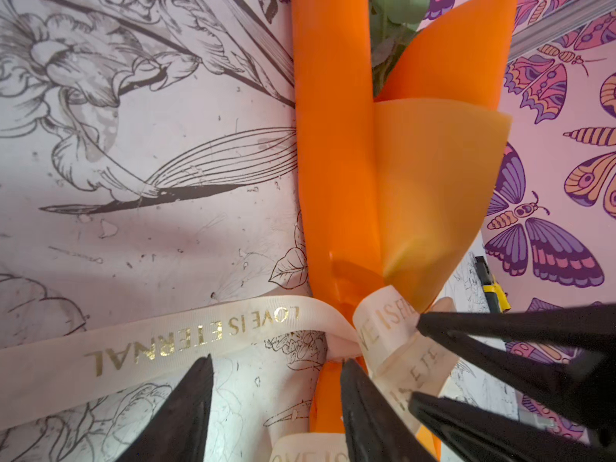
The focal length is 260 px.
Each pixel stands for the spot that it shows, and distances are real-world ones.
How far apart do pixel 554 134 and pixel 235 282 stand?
73.9 cm

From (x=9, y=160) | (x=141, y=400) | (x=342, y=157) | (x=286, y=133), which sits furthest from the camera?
(x=286, y=133)

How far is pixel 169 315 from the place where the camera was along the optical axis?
0.120 metres

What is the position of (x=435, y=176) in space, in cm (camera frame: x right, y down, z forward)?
(7.3, -3.0, 16.3)

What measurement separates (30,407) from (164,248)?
2.78 inches

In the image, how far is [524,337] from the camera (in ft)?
0.401

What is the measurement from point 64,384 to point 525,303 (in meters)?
0.767

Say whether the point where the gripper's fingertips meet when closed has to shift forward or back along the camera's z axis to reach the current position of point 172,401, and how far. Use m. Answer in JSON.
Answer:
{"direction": "back", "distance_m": 0.026}

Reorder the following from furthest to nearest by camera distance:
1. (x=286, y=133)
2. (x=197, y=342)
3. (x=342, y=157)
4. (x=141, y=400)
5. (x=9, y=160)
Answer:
1. (x=286, y=133)
2. (x=342, y=157)
3. (x=197, y=342)
4. (x=141, y=400)
5. (x=9, y=160)

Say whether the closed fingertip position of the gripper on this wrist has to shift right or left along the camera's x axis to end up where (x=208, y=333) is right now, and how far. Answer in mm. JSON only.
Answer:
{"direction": "left", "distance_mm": 40}

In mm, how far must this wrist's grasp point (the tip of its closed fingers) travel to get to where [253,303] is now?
67

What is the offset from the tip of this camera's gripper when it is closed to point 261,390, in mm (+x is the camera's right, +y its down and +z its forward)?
(-15, 39, 58)

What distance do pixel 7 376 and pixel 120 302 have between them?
1.54 inches

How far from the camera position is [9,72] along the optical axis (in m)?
0.089

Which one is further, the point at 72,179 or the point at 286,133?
the point at 286,133

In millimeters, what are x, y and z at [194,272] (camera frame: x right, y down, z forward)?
(-62, 20, 133)

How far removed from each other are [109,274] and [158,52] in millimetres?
118

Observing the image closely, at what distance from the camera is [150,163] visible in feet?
0.408

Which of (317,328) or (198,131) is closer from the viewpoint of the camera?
(198,131)

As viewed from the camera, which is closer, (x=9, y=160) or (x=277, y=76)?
(x=9, y=160)

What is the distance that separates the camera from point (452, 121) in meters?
0.164

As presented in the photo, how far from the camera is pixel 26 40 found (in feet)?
0.309

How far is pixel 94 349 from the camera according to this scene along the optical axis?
0.097 metres

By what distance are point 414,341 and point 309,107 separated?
15.6cm

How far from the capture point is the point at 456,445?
0.113 m

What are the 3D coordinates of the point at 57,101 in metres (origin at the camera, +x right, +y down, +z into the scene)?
(-0.109, -0.053, 0.099)

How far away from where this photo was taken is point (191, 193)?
13.9cm
